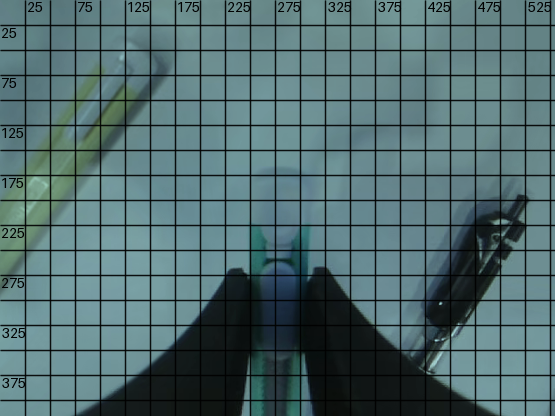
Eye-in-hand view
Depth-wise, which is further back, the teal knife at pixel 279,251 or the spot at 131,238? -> The spot at 131,238.
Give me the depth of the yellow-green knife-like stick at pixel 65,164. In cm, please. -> 14.2 centimeters.
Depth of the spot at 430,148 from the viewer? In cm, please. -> 15.9 centimeters.
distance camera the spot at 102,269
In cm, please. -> 15.8 centimeters.
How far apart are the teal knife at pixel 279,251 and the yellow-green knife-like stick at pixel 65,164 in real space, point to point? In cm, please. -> 8.4 centimeters.
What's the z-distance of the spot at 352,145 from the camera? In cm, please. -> 15.7 centimeters.
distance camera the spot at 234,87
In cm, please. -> 15.0 centimeters.
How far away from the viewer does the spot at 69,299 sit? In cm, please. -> 16.0 centimeters.
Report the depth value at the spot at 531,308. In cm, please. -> 17.3 centimeters.
